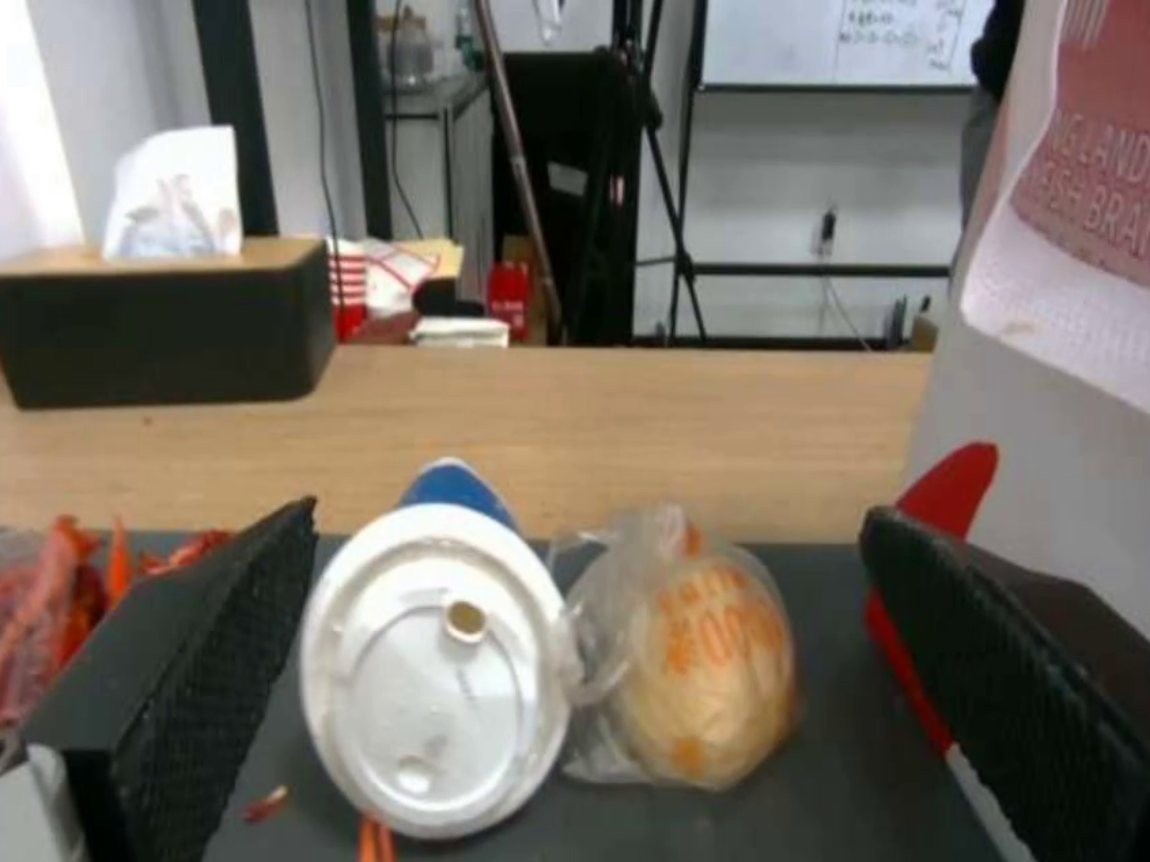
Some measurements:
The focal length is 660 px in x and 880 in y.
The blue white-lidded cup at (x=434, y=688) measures 8.7 centimetres across.
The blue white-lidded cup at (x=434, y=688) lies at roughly 20.7 centimetres from the camera.
